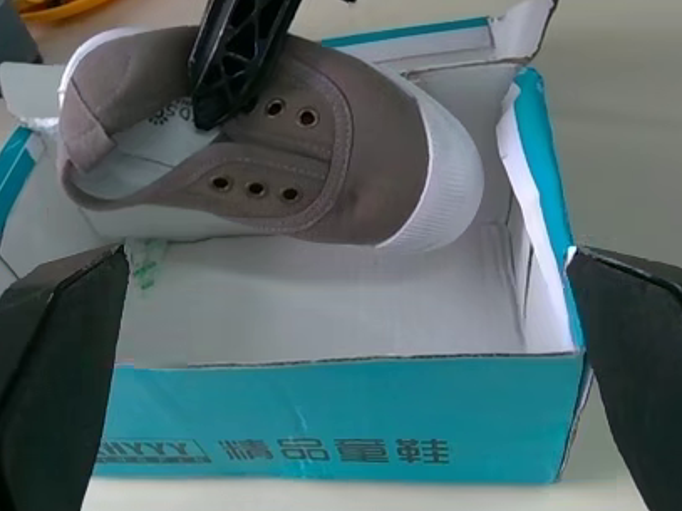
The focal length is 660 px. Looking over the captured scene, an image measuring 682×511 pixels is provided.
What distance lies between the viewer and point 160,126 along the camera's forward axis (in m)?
0.224

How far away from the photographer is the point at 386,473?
234mm

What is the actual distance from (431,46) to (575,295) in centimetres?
18.8

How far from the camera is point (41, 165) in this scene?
27.3 cm

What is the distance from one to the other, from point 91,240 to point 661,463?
0.272 metres

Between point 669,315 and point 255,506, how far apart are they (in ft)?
0.637

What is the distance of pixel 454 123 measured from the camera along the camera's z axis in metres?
0.243

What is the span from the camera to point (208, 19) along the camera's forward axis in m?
0.206

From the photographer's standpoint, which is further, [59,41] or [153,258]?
[59,41]

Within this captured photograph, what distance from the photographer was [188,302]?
0.299 meters

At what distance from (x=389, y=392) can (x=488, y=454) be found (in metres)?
0.049

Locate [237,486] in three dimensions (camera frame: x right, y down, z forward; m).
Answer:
(-0.039, 0.086, 0.245)

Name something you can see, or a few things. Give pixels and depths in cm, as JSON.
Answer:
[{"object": "shoe", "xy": [277, 158], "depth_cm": 23.0}]

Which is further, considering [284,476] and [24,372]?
[284,476]

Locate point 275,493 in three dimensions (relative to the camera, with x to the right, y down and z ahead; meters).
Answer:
(-0.024, 0.087, 0.242)

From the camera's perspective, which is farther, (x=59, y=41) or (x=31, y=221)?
(x=59, y=41)

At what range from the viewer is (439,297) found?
278 millimetres

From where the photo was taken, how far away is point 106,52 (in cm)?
21.1
